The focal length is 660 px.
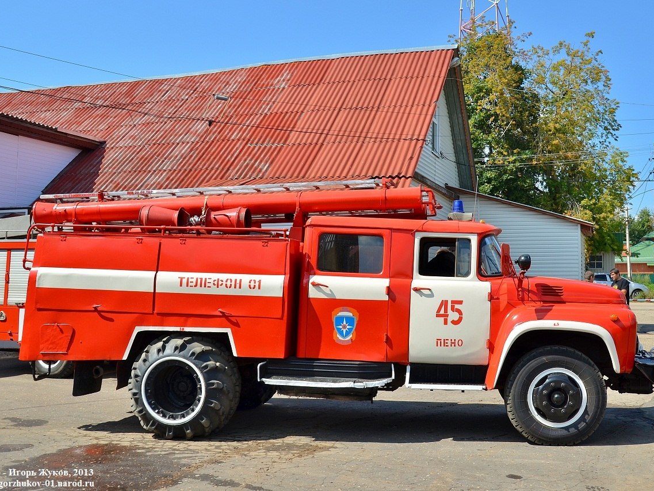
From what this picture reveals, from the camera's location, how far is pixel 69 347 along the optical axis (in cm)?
787

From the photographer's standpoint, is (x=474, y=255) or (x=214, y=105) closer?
(x=474, y=255)

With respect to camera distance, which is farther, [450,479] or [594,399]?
[594,399]

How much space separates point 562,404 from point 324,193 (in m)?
3.71

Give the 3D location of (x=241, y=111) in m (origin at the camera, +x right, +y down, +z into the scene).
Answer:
(-2.63, -4.10, 20.21)

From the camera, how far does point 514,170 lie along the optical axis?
30819 mm

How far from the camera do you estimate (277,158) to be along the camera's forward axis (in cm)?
1777

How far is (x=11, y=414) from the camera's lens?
901 centimetres

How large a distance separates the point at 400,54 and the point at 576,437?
15.5 metres

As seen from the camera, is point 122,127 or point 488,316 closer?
point 488,316

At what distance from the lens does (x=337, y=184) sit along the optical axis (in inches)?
335

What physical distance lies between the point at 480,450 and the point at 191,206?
4.61m

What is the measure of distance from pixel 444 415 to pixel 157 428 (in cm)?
393

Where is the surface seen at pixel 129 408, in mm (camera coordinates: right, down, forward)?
(-2839, 2351, 9485)

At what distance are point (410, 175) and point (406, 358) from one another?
8.70 m

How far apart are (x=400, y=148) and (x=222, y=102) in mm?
7123

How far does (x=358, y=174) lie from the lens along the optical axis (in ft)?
53.4

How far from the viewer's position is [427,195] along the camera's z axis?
26.7ft

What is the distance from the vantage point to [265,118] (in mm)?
19652

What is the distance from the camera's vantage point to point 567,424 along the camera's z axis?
23.5ft

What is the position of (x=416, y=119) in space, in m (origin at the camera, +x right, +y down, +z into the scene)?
(2.37, -3.34, 17.38)

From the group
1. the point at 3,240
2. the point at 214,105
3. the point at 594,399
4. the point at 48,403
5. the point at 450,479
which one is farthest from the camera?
the point at 214,105

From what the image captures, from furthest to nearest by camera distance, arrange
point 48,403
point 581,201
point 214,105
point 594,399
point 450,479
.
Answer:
point 581,201, point 214,105, point 48,403, point 594,399, point 450,479
